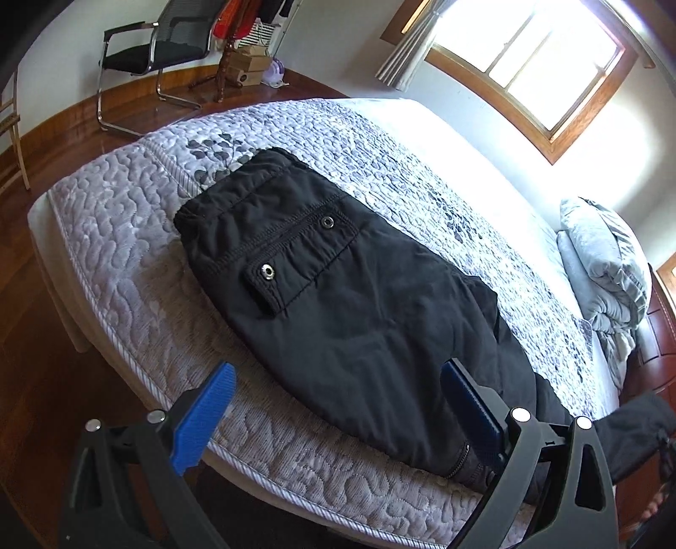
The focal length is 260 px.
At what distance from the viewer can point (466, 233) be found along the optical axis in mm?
517

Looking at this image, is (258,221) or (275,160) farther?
(275,160)

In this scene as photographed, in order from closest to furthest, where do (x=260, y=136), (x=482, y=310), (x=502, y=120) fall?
1. (x=482, y=310)
2. (x=260, y=136)
3. (x=502, y=120)

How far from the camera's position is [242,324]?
0.167m

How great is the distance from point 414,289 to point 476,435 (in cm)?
19.6

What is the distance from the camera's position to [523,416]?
0.061 m

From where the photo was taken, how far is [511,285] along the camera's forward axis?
0.497 metres

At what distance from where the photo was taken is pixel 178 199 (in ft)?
0.778

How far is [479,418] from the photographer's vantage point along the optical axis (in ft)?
0.234

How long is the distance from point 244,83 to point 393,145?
195.7 centimetres

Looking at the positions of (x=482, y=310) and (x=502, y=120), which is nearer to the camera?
(x=482, y=310)

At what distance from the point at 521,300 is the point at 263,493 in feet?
1.963

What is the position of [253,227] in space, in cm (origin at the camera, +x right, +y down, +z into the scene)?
(-7.0, -4.9, 20.2)

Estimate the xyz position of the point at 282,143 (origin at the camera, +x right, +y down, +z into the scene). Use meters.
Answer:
(-0.095, -0.247, 0.390)

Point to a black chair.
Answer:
(156, 51)

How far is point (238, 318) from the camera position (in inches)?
6.61

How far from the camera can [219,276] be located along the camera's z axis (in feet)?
0.564

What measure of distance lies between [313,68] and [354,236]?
2.723 metres

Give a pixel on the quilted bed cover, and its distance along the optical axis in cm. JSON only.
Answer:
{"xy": [127, 237], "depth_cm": 18.9}

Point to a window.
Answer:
(528,55)
